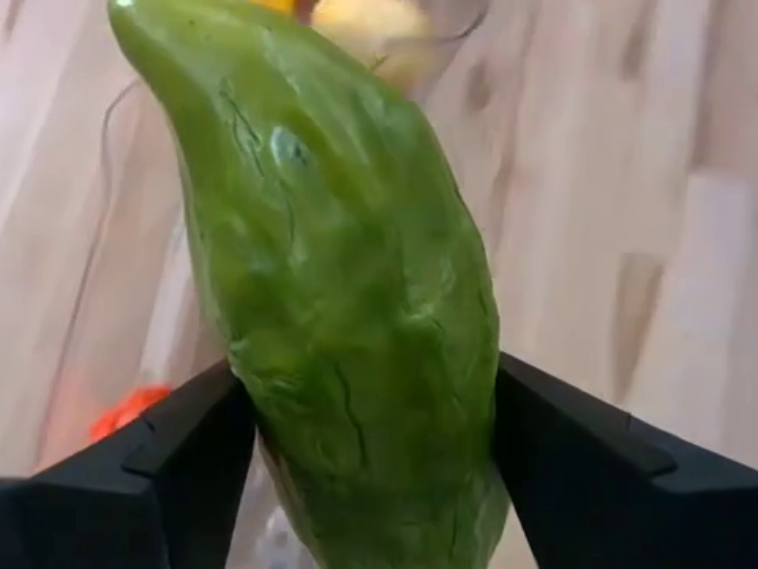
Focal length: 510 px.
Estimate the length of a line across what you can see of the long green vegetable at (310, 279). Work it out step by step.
Physical size ≈ 4.6 cm
Edge pixels: (209, 313), (475, 225)
Size in the image = √((475 − 209)² + (313 − 225)²) = 280 px
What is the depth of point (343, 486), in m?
0.088
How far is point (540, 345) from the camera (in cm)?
33.9
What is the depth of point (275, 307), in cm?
7.7
